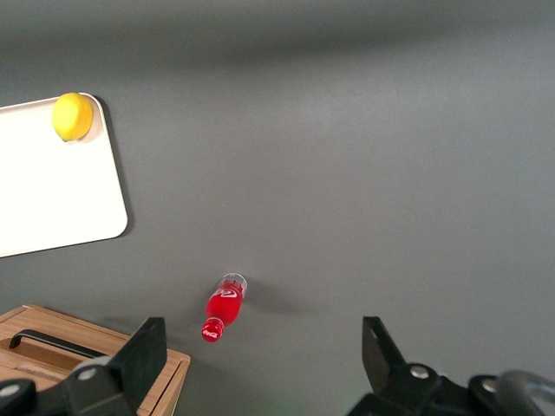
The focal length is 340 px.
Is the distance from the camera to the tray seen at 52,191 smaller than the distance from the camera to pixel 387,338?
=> no
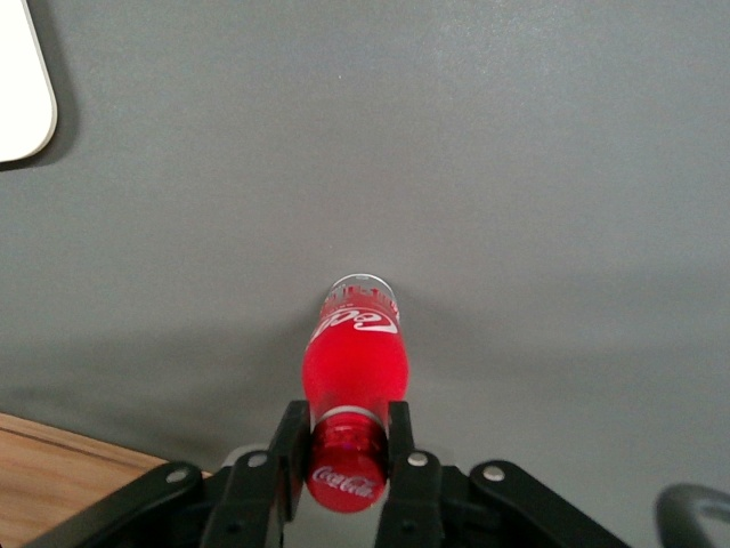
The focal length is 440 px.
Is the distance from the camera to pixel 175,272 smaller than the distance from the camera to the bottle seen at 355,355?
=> no
